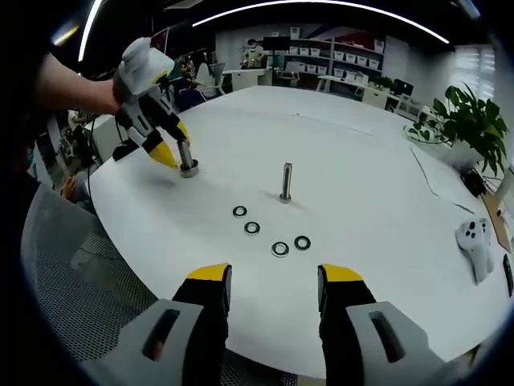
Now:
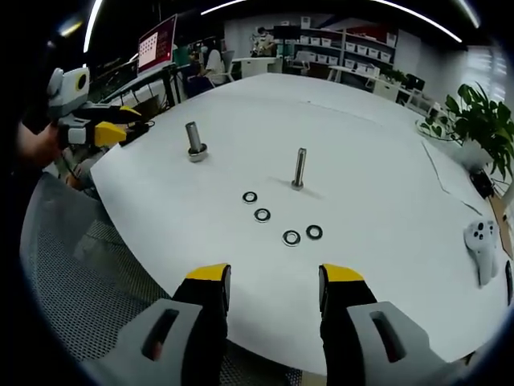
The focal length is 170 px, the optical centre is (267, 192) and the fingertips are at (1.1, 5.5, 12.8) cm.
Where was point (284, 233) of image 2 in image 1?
[273, 245]
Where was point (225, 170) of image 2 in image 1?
[216, 184]
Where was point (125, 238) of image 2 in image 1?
[121, 251]
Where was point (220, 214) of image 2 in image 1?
[212, 228]
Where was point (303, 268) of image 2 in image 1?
[294, 277]
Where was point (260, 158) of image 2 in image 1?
[249, 172]
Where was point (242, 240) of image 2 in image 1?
[234, 252]
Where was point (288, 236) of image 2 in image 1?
[277, 248]
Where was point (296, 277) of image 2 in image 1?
[288, 287]
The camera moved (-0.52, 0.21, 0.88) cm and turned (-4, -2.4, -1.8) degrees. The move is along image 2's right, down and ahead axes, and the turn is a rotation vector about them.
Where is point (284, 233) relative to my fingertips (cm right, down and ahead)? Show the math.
Match in image 1: (273, 245)
Lens distortion: small
Corrected for the turn = (273, 245) rotated by (4, 2.4, 1.8) degrees = (279, 233)
Parallax in x = 279 - 284 = -5 px, too small to triangulate
Depth ≈ 18.3 cm
Right of the camera ≈ 1.8 cm
Down from the camera ≈ 4.6 cm
From the fingertips = (right, down, depth) - fingertips = (1.8, 4.6, 18.3) - (1.1, 5.5, 12.8) = (0.7, -0.9, 5.5) cm
Between the fingers? no
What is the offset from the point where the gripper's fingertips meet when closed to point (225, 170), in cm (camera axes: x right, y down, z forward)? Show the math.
Match in image 1: (216, 184)
Lens distortion: small
Corrected for the turn = (216, 184) rotated by (4, 2.4, 1.8) degrees = (224, 171)
Parallax in x = 224 - 225 = -1 px, too small to triangulate
Depth ≈ 25.9 cm
Right of the camera ≈ -6.6 cm
Down from the camera ≈ -3.4 cm
From the fingertips = (right, down, depth) - fingertips = (-6.6, -3.4, 25.9) - (1.1, 5.5, 12.8) = (-7.7, -8.9, 13.1) cm
Between the fingers? no
